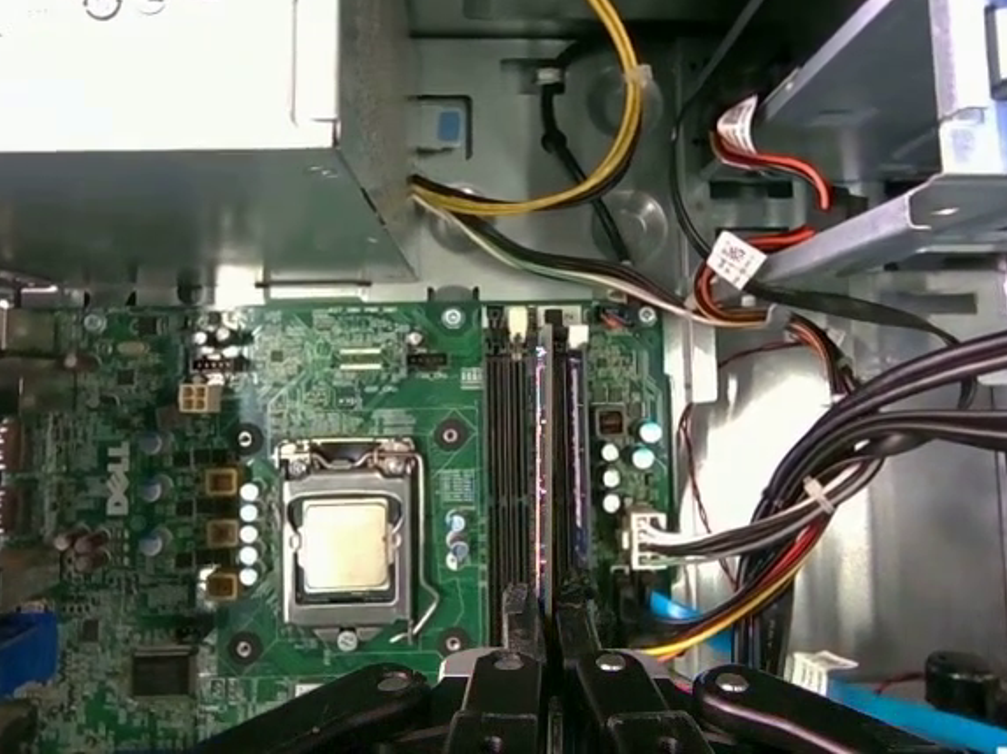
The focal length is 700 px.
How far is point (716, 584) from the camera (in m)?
0.267
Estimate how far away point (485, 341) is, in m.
0.254
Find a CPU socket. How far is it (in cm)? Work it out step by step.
Location: (352, 521)
Opposite edges: (345, 627), (349, 439)
Apparent size = √((349 - 345)² + (627 - 439)²) = 188 px
Real size ≈ 6.6 cm
Distance from the camera = focal length · real size / apparent size = 700 · 6.6 / 188 = 24.6 cm
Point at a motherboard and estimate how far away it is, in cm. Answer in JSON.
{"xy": [257, 503], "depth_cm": 25.2}
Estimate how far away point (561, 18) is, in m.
0.266
